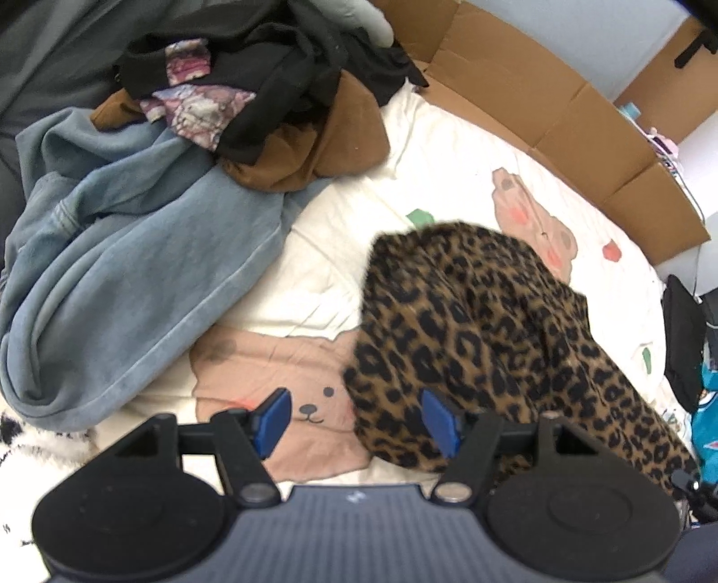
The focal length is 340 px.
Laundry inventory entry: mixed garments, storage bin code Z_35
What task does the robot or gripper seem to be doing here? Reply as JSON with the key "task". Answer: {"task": "sorting or folding clothes on a bed"}
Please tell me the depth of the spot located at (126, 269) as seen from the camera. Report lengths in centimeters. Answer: ~20.6cm
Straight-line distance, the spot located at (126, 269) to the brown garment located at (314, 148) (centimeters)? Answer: ~26.7cm
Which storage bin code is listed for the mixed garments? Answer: Z_35
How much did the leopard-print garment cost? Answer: Can't tell from the photo.
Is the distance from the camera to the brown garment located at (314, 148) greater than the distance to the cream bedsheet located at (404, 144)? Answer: nope
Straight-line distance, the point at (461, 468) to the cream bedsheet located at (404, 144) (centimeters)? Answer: ~50.0cm
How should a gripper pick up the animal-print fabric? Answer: Pinch a raised fold of the fabric and lift it slowly so it doesn't snag or drag other items.
